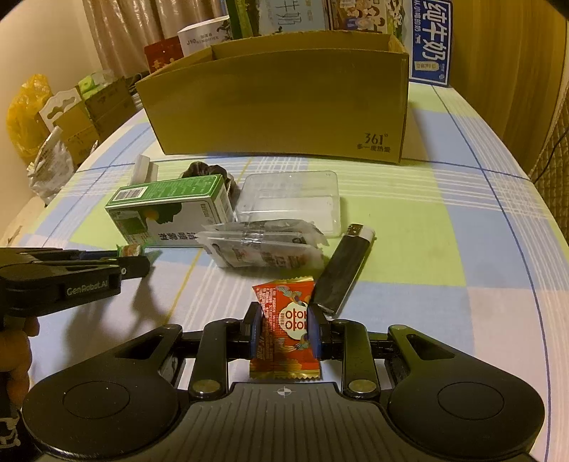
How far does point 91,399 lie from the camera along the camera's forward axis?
42 millimetres

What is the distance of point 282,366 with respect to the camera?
0.421ft

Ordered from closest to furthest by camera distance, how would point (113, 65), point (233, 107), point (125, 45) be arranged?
point (233, 107), point (125, 45), point (113, 65)

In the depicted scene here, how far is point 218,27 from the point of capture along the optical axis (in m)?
0.428

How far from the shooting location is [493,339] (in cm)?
13.6

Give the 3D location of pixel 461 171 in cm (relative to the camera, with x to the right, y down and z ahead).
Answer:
(21.0, -8.8, 25.6)

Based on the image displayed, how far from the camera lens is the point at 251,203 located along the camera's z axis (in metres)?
0.261

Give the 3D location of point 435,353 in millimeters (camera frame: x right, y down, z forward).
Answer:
(48, 34, 70)

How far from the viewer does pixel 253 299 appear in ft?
0.622

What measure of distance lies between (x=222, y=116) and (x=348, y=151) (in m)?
0.154

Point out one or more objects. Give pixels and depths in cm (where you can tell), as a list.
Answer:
- checked counter (445,249): 19.4 cm
- clear tray (290,199)
- red-wrapped candy (285,327): 13.5 cm
- black lighter (343,265): 18.9 cm

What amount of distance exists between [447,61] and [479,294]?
55.1 centimetres

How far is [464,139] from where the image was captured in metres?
0.301

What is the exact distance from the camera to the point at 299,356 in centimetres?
12.9

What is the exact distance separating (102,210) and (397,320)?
1.206 feet

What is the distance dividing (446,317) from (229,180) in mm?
229

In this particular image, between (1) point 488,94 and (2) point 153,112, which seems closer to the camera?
(2) point 153,112

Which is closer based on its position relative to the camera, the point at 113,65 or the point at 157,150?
the point at 157,150
